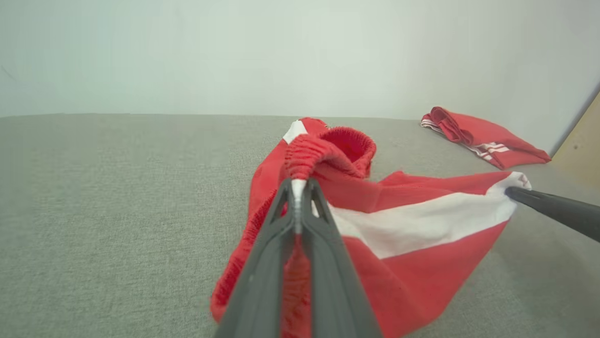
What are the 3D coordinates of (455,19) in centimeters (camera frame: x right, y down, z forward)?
(41.8, -40.2, 66.6)

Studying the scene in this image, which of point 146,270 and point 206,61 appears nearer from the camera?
point 146,270

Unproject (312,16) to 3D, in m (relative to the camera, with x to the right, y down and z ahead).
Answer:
(0.030, -0.343, 0.561)

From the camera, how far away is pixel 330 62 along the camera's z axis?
0.629m

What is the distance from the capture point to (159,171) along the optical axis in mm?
264

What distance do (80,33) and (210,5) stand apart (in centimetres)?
25.3

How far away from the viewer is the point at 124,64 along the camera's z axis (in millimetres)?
499

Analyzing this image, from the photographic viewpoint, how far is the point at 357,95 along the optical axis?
2.296 feet

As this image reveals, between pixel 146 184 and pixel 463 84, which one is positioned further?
pixel 463 84

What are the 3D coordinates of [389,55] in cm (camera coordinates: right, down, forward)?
(23.7, -30.2, 66.4)

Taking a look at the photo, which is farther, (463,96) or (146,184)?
(463,96)

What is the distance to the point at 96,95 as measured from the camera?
50.9 cm

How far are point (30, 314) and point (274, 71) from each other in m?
0.575

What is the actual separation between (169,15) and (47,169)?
1.272 ft

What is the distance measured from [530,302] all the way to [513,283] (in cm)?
2.0

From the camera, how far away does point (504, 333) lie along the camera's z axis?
7.60 inches

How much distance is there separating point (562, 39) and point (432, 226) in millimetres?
1126

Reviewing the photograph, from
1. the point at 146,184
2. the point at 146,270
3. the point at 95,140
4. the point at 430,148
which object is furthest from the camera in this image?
the point at 430,148

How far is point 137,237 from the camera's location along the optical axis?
0.195 m

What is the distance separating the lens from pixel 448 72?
74.9 centimetres

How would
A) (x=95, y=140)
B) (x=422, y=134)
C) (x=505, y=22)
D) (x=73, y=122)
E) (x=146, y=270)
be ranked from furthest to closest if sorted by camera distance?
1. (x=505, y=22)
2. (x=422, y=134)
3. (x=73, y=122)
4. (x=95, y=140)
5. (x=146, y=270)

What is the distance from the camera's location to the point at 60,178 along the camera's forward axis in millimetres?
234

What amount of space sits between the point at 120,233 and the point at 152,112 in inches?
17.80
